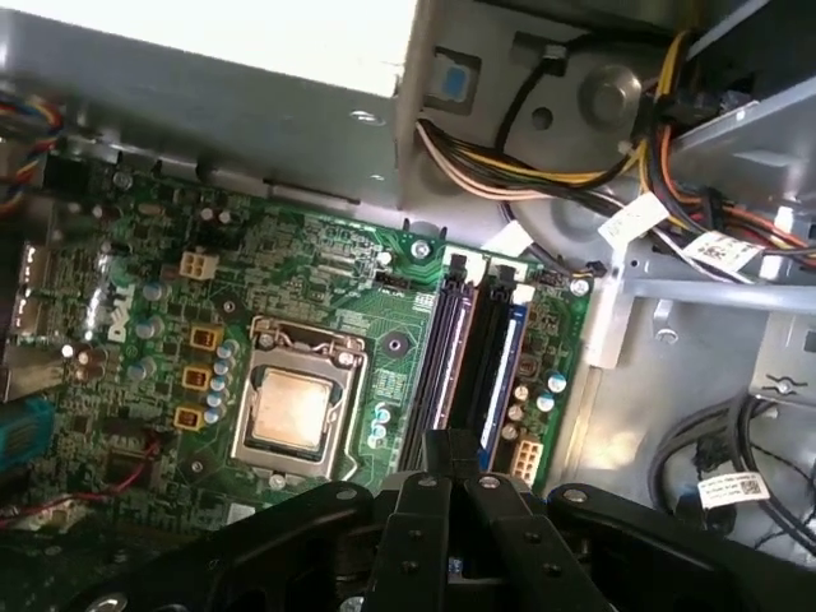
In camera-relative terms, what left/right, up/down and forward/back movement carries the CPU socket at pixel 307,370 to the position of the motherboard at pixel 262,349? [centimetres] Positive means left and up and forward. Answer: 2.1, 0.9, 0.1
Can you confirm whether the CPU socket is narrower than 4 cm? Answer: No.
